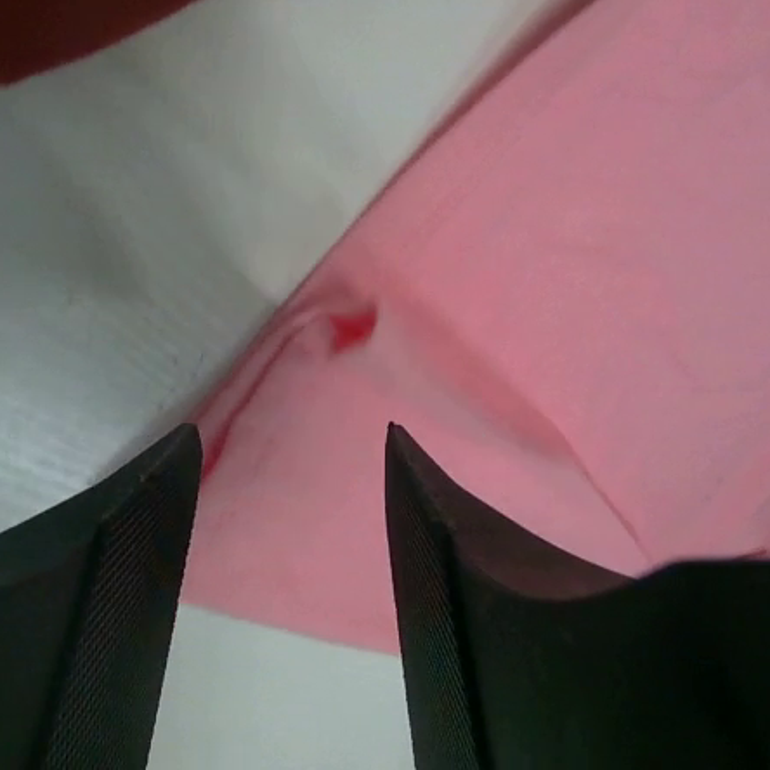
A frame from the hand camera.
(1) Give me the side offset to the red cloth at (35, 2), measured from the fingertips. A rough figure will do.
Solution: 4 centimetres to the left
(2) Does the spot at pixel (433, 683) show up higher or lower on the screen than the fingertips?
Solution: lower
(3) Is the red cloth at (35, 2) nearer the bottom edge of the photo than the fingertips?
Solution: no
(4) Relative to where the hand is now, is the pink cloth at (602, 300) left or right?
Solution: right
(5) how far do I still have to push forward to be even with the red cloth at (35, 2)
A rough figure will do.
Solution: 4 centimetres
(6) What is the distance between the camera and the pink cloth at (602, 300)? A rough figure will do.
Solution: 26 centimetres
